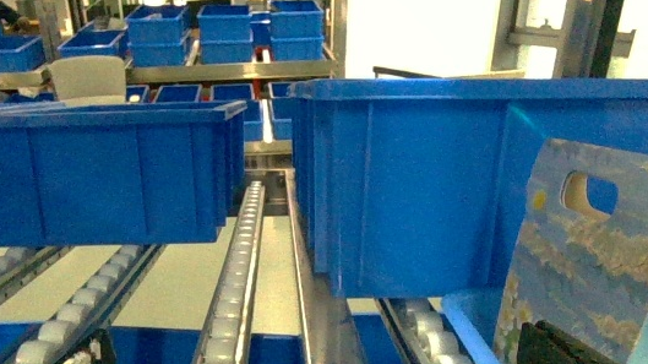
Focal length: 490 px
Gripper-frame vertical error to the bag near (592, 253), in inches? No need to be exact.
For the arm to point straight at the bag near (592, 253), its up/down shift in gripper coordinates is 2in down.
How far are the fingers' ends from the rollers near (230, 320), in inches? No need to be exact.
Right now, the rollers near (230, 320) is 13in from the gripper tips.
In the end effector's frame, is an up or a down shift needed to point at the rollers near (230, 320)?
In gripper coordinates, pointing straight at the rollers near (230, 320) requires the gripper to move down.
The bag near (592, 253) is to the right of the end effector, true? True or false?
True
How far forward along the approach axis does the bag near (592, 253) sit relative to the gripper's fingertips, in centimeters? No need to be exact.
The forward distance from the fingertips along the approach axis to the bag near (592, 253) is 12cm.
